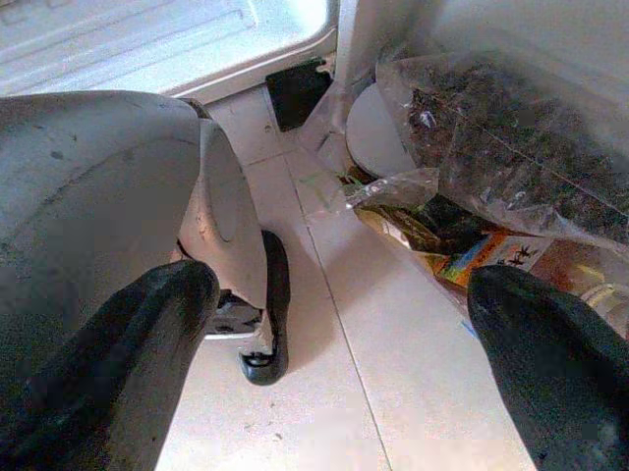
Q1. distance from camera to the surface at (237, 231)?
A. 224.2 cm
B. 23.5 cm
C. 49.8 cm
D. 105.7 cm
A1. B

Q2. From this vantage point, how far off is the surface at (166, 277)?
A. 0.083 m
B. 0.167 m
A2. A

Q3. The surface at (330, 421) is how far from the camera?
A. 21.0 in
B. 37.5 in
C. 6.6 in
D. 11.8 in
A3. A

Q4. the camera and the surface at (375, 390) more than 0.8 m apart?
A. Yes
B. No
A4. B

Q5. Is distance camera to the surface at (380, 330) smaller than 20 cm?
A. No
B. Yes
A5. A

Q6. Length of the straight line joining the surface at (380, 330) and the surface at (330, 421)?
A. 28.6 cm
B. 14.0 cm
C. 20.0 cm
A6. B

